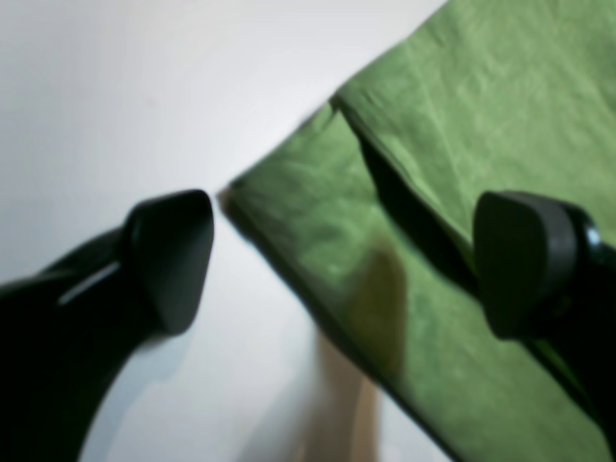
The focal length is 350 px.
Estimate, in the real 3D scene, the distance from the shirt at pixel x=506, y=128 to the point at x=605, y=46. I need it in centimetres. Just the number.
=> 12.8
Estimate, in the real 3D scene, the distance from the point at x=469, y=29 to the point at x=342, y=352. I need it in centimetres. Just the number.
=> 18.5
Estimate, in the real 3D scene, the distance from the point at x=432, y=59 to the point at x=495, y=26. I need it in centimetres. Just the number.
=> 6.1
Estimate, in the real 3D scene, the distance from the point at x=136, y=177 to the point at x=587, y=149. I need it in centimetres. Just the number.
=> 25.6
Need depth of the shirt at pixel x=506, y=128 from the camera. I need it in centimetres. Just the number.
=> 18.7
